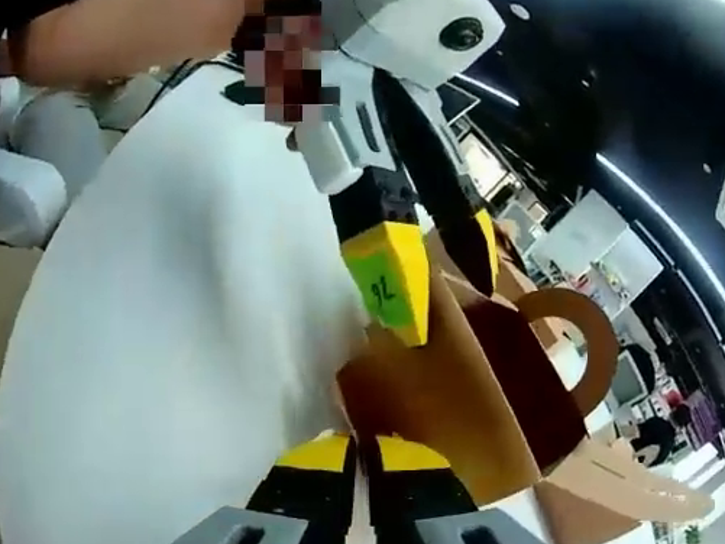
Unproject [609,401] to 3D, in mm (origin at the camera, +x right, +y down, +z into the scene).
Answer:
(2079, 1036, 1746)

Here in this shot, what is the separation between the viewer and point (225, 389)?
4.58 inches

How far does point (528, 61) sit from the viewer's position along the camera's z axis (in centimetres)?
268.8

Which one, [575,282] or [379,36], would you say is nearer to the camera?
[379,36]

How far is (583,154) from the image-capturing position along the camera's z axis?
3.442m

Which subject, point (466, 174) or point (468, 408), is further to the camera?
point (466, 174)

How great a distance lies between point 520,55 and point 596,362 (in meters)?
4.231

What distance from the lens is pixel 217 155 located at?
25.0 cm

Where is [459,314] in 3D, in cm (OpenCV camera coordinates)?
(3.9, 1.7, 11.7)

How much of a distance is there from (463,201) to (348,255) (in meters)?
0.081

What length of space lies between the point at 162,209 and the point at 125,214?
2.8 centimetres

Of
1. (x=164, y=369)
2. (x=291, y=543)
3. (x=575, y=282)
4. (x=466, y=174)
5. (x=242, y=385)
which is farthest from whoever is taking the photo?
(x=575, y=282)

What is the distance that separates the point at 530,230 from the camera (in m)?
2.486

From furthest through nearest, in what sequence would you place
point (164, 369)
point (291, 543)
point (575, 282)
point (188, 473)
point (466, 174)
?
point (575, 282), point (466, 174), point (164, 369), point (188, 473), point (291, 543)

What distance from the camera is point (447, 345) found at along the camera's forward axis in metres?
0.113

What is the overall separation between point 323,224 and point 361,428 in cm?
19.5

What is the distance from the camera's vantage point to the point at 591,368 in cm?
11.1

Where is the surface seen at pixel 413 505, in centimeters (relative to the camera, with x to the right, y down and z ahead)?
(1.2, 5.7, 5.8)

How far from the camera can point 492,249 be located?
162mm

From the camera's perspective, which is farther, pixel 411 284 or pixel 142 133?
pixel 142 133

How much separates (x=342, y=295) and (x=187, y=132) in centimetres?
22.6

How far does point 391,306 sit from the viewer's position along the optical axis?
0.108 metres

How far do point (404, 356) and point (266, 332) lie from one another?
2.96 inches
